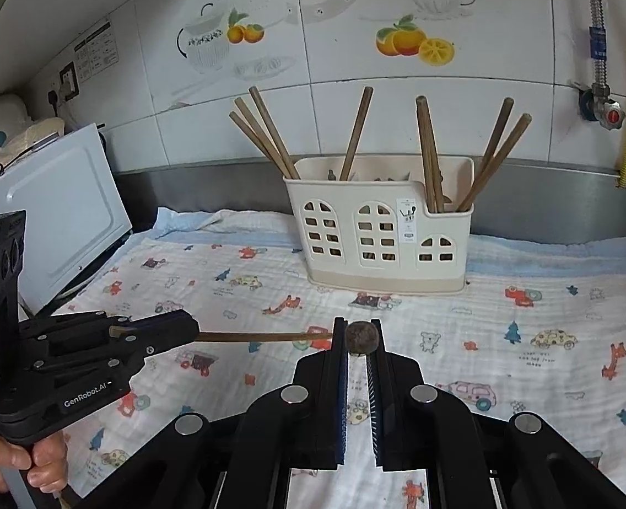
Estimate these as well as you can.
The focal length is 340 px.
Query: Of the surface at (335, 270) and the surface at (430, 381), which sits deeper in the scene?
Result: In this photo, of the surface at (335, 270) and the surface at (430, 381), the more distant one is the surface at (335, 270).
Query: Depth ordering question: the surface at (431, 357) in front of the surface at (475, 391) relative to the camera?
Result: No.
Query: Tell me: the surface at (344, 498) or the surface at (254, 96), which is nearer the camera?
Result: Between the surface at (344, 498) and the surface at (254, 96), the one closer to the camera is the surface at (344, 498).
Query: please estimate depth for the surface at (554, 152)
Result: Seen from the camera, the surface at (554, 152) lies at a depth of 354 mm.
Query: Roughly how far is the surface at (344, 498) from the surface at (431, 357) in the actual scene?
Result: The straight-line distance between the surface at (344, 498) and the surface at (431, 357) is 156 mm.
